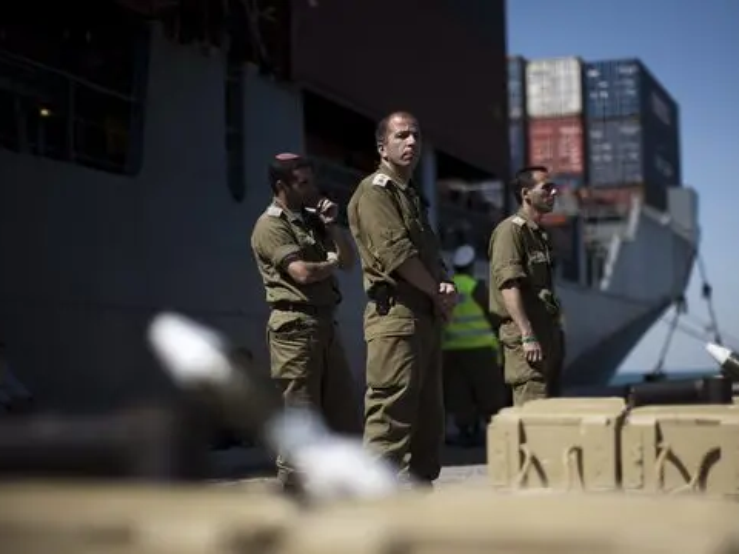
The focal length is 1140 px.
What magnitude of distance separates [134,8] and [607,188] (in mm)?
38541

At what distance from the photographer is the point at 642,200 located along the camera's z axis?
46878 millimetres

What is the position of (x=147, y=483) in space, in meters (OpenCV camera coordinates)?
(-0.35, 0.32, 1.79)

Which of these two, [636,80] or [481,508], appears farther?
[636,80]

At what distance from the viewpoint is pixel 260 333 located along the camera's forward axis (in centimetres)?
1233

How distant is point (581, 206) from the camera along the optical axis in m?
37.4

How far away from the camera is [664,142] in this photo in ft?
170

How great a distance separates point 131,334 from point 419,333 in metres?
5.92

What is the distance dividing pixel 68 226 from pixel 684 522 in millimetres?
8366

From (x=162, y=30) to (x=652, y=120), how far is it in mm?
41501

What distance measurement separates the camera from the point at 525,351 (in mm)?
5182

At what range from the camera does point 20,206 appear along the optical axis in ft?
28.5

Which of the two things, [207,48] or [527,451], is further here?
[207,48]

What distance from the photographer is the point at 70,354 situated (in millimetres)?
8997

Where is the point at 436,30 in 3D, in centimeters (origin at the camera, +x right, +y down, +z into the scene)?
(116, -428, 1970)

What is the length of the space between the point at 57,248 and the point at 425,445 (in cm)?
548

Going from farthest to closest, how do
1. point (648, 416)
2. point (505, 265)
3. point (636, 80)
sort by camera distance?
1. point (636, 80)
2. point (505, 265)
3. point (648, 416)

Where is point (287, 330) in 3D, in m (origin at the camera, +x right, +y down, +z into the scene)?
(-0.33, 0.21, 4.62)

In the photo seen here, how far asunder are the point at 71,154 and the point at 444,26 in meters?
11.5

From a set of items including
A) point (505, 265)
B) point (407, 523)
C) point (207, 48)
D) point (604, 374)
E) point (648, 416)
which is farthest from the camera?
point (604, 374)

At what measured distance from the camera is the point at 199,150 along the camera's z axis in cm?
1161

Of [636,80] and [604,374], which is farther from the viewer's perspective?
[636,80]

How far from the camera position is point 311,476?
242cm
